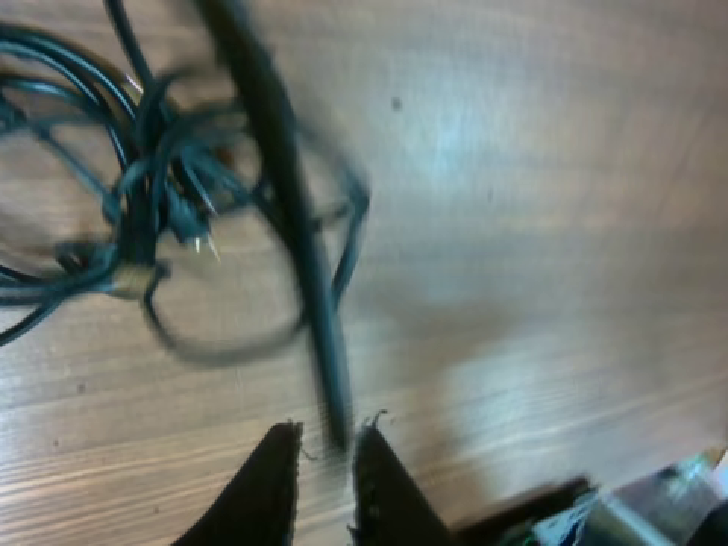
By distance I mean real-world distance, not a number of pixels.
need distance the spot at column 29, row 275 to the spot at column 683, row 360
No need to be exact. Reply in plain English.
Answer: Just about 67cm.
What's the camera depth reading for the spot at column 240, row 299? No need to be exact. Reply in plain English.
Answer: Estimated at 28cm.
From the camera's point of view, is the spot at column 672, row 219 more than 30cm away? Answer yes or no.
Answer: yes
